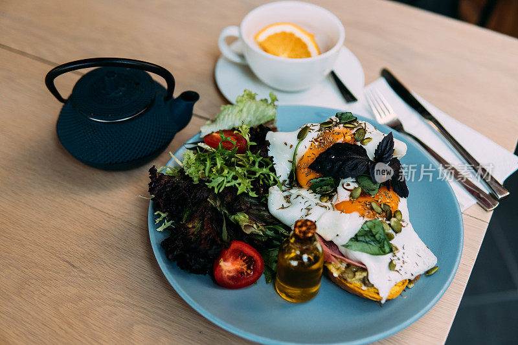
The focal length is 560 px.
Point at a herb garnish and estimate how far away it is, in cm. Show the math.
Pixel: (362, 164)
Edges: (316, 158), (402, 169)
Span in the image = sqrt((402 - 316)^2 + (169 - 158)^2) = 87 px
True span ≈ 7.5 cm
Distance = focal length * true span / span in the image = 560 * 7.5 / 87 = 48.3 cm
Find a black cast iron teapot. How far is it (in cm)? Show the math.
Pixel: (118, 112)
Edges: (61, 112), (191, 113)
Span in the image = sqrt((191 - 61)^2 + (113 - 112)^2) = 130 px
True span ≈ 12.2 cm
Distance = focal length * true span / span in the image = 560 * 12.2 / 130 = 52.6 cm
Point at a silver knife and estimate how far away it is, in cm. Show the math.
Pixel: (445, 133)
Edges: (381, 70), (506, 195)
Span in the image = sqrt((506 - 381)^2 + (195 - 70)^2) = 177 px
True span ≈ 19.2 cm
Distance = focal length * true span / span in the image = 560 * 19.2 / 177 = 60.7 cm
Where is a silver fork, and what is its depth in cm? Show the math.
Pixel: (396, 125)
Edges: (365, 94), (493, 208)
Span in the image = sqrt((493 - 365)^2 + (208 - 94)^2) = 171 px
True span ≈ 18.6 cm
Distance = focal length * true span / span in the image = 560 * 18.6 / 171 = 60.9 cm
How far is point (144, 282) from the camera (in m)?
0.490
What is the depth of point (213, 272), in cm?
47.2
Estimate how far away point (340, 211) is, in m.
0.485
